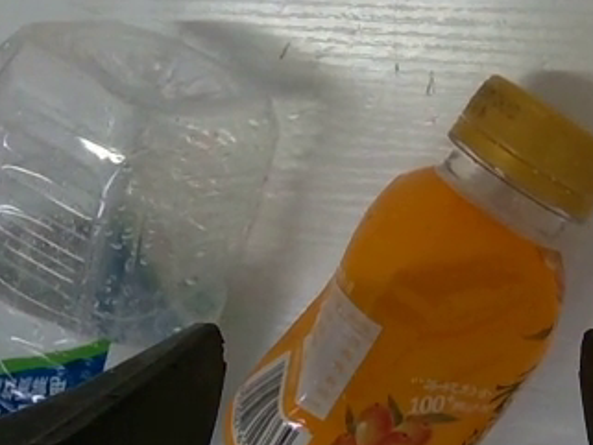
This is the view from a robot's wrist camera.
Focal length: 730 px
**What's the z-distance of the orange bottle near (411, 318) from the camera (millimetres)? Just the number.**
160

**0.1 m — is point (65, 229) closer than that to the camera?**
No

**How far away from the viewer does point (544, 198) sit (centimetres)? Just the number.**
15.7

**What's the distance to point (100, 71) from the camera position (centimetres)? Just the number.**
19.5

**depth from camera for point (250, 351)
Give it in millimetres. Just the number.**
257

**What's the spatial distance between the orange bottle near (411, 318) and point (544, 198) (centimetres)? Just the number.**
4.0

